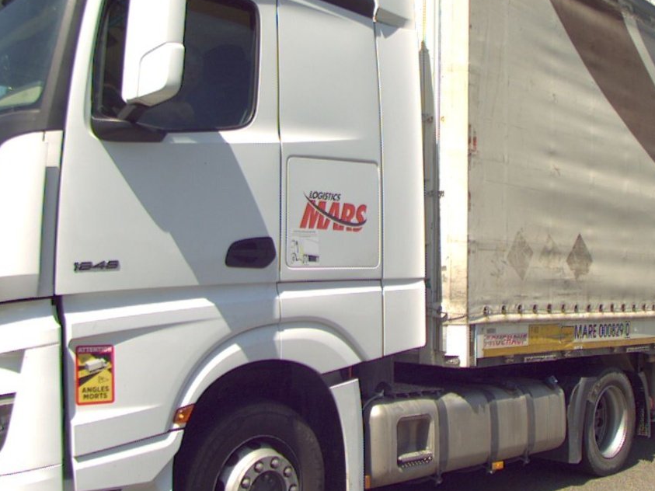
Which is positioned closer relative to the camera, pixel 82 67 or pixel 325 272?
pixel 82 67

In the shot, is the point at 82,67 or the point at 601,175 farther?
the point at 601,175

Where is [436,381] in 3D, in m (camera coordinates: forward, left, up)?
(5.13, -0.73, -0.88)

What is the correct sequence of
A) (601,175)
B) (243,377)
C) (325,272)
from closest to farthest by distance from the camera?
(325,272), (243,377), (601,175)

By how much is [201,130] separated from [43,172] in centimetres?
75

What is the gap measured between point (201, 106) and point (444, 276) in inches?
81.7

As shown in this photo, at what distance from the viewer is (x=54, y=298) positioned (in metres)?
3.62

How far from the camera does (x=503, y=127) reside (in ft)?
17.4

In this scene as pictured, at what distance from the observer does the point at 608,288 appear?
20.7 ft

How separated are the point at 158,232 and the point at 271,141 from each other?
0.82 metres

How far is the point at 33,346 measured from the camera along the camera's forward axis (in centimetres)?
335

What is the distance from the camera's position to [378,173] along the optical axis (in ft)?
15.1

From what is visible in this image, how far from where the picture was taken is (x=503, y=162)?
5291 millimetres

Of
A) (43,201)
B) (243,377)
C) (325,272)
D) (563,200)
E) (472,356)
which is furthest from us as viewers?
(563,200)

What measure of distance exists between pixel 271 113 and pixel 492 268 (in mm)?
1991

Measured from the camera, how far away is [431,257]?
5245mm

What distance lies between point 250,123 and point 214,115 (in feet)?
0.72

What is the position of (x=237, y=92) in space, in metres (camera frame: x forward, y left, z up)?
(4.32, 0.50, 0.81)

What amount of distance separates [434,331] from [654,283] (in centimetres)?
287

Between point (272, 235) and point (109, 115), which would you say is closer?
point (109, 115)

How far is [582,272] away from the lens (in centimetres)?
598

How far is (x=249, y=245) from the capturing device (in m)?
3.91

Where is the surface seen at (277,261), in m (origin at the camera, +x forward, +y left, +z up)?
(3.95, 0.26, -0.08)
